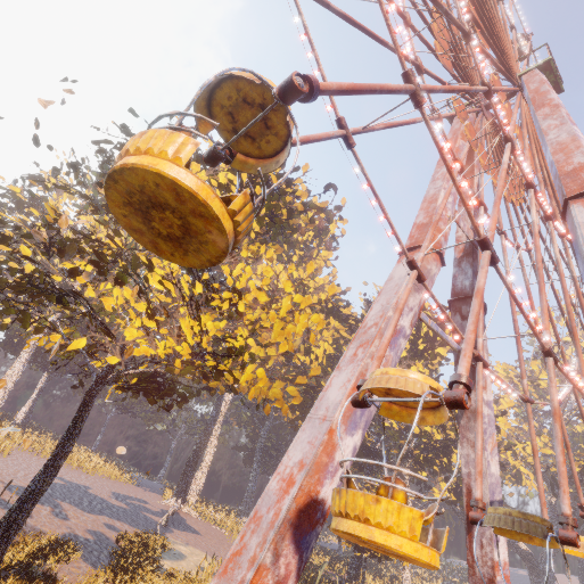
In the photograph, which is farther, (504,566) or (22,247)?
(504,566)

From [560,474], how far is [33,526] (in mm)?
22247

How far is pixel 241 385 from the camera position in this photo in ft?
52.3

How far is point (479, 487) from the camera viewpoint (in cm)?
1014

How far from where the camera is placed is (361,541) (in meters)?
5.63

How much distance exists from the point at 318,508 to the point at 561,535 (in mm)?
5476

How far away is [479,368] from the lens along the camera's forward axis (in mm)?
11997

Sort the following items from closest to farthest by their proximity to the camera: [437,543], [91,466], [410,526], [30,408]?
[410,526], [437,543], [91,466], [30,408]

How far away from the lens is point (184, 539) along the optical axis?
1066 inches

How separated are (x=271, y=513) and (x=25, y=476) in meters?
25.6

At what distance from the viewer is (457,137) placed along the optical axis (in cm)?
1883

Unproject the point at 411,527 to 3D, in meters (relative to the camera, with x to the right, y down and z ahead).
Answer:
(1.62, 3.16, 5.10)

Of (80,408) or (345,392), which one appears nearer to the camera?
(345,392)

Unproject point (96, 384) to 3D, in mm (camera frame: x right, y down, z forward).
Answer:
(-7758, 3598, 14830)

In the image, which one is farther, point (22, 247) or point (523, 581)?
point (523, 581)

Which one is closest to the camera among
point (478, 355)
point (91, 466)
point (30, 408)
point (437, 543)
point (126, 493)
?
point (437, 543)

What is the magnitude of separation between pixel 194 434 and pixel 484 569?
67670 millimetres

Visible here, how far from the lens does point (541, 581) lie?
46.8 m

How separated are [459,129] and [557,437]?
16148 millimetres

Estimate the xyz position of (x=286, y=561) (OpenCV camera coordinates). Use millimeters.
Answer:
(-117, 5727, 8149)

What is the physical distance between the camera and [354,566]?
34.2 meters

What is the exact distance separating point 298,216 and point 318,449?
14.0 m

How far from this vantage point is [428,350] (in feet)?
135
